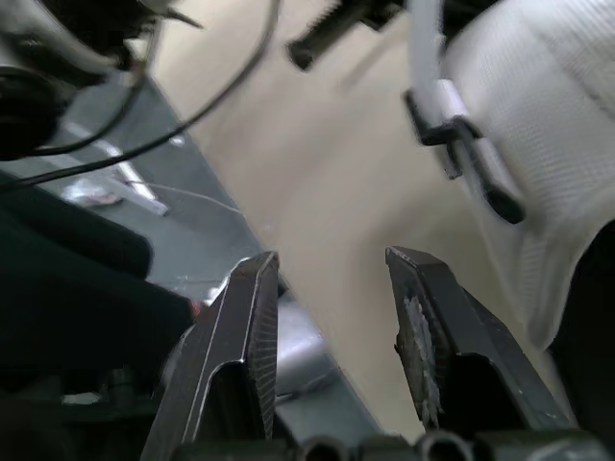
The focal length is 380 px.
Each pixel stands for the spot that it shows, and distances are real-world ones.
**Question:** Can you measure point (295, 257) to point (328, 78)?
**Answer:** Around 4.5 in.

**Question:** From the camera's point of view, how much farther is point (278, 153) than point (206, 350)?
**Answer:** Around 6.2 in.

**Question:** Of point (208, 109) and point (295, 257), which lies nearer to the camera?
**Answer:** Point (295, 257).

**Question:** At what distance from the camera does point (205, 386) appear?
**Answer:** Around 2.3 in.

**Question:** What's the camera's distance to point (404, 306)?
**Answer:** Around 3.3 in.

**Question:** Could you estimate how far point (328, 78) is from the camera?
**Answer:** Around 8.8 in.

